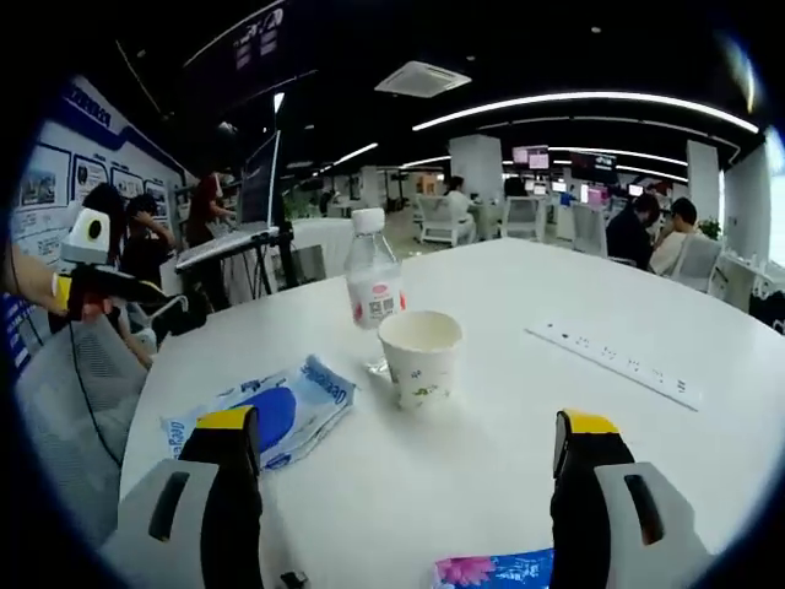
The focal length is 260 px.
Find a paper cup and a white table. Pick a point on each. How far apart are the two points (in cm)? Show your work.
Paper cup: at (421, 354), depth ≈ 18.6 cm
White table: at (518, 417), depth ≈ 20.5 cm
Gap in the image plane ≈ 11.7 cm
Depth gap = 20.5 - 18.6 = 1.9 cm
Distance = sqrt(gap in the image plane^2 + depth gap^2) = sqrt(11.7^2 + 1.9^2) = 11.9 cm
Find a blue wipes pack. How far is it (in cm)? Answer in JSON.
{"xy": [261, 415], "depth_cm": 20.9}
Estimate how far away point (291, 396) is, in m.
0.236
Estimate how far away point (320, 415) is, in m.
0.210
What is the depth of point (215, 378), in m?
0.275
